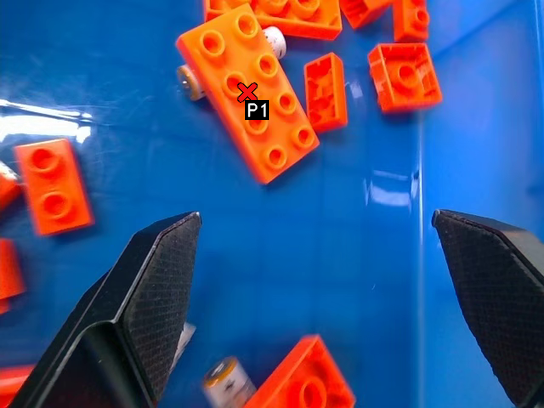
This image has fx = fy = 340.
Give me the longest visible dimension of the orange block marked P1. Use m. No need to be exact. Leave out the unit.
0.06
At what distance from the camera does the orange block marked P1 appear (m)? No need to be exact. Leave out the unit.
0.13
